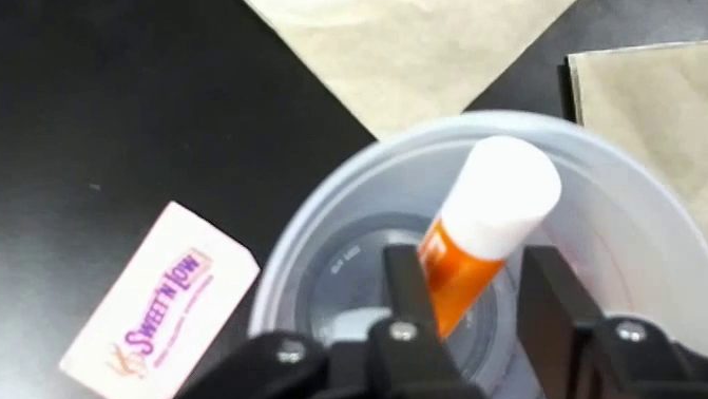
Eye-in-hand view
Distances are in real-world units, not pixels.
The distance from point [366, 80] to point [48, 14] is 103 mm.
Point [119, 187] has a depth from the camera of 241 mm.
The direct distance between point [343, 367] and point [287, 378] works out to 16 mm.
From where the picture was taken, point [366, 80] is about 252 mm away.
